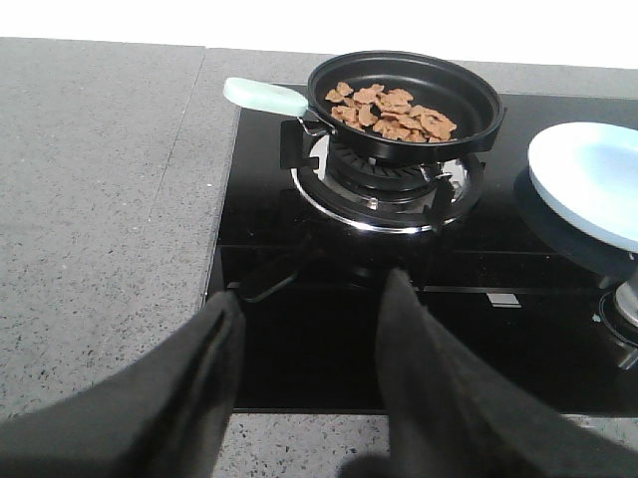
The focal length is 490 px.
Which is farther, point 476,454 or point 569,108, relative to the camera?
point 569,108

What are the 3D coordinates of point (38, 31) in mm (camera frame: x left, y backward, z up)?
(372, -651, 246)

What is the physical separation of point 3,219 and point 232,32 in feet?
1.266

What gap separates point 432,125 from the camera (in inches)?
16.29

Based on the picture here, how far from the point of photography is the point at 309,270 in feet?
1.245

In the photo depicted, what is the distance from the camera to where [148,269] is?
37.4 centimetres

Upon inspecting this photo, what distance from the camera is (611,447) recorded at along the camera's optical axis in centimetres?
6.4

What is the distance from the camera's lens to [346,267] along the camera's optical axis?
1.261 feet

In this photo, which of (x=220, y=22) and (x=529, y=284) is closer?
(x=529, y=284)

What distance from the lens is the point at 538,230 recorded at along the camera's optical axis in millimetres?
432

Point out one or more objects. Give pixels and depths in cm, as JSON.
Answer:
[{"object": "meat", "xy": [389, 112], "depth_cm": 42.2}, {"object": "pale handle", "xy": [266, 97], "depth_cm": 34.3}]

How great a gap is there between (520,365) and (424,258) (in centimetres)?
10.7

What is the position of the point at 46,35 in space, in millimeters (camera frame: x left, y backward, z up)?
(364, -656, 242)

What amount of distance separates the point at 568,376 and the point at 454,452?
293mm

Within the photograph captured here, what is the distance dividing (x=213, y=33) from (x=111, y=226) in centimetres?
36.2

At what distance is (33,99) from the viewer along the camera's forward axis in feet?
1.780

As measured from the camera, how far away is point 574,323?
0.358 meters

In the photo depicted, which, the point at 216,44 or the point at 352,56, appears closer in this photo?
the point at 352,56
